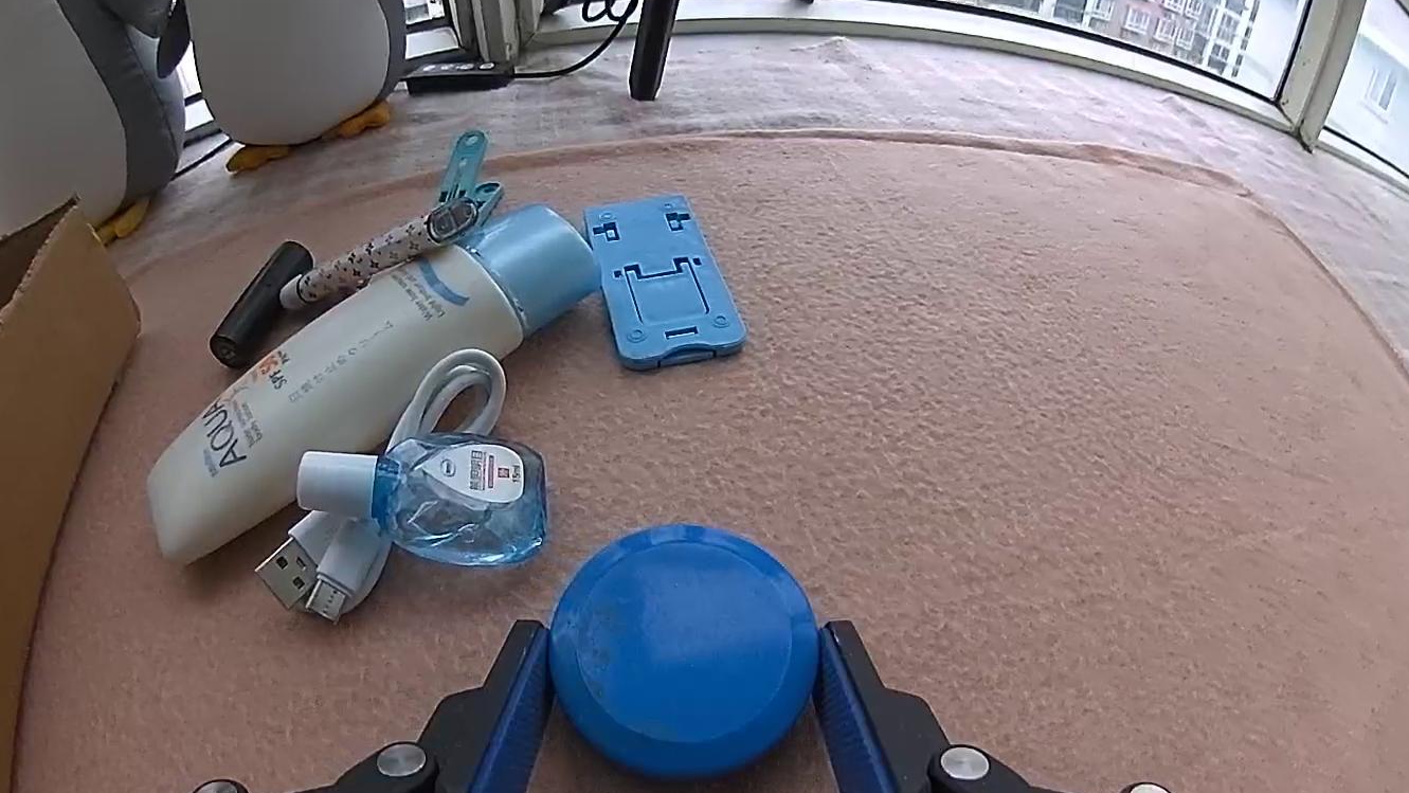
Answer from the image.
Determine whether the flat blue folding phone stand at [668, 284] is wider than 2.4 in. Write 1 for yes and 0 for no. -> 0
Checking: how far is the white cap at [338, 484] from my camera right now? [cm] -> 12.5 cm
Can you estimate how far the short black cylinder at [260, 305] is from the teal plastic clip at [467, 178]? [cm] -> 8.7 cm
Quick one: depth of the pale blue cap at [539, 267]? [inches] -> 6.7 in
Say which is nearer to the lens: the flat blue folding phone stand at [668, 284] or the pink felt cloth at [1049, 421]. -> the pink felt cloth
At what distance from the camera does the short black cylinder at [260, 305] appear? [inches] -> 7.4 in
